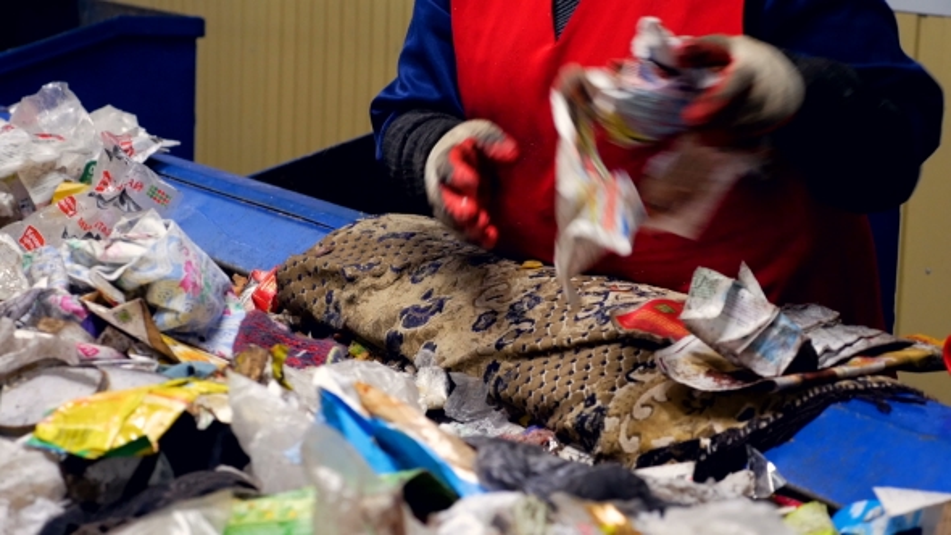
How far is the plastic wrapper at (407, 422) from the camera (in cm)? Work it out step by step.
Endpoints: (353, 386), (475, 463)
Real size ~ 14.0 cm
Size in the image = sqrt((475 - 353)**2 + (463 - 386)**2) = 144 px
Focal length ~ 2130 px
Depth = focal length * real size / size in the image = 2130 * 14.0 / 144 = 207.1 cm
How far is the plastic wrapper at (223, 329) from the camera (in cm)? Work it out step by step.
Endpoints: (186, 341), (236, 295)
Real size ~ 8.7 cm
Size in the image = sqrt((236 - 186)**2 + (341 - 295)**2) = 68 px
Depth = focal length * real size / size in the image = 2130 * 8.7 / 68 = 272.5 cm
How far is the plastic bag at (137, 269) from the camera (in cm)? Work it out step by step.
Endpoints: (68, 239), (217, 323)
Real size ~ 21.5 cm
Size in the image = sqrt((217 - 68)**2 + (323 - 239)**2) = 171 px
Depth = focal length * real size / size in the image = 2130 * 21.5 / 171 = 267.8 cm
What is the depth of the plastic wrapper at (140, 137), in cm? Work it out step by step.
Endpoints: (95, 109), (165, 150)
Real size ~ 13.0 cm
Size in the image = sqrt((165 - 95)**2 + (150 - 109)**2) = 81 px
Depth = focal length * real size / size in the image = 2130 * 13.0 / 81 = 341.9 cm
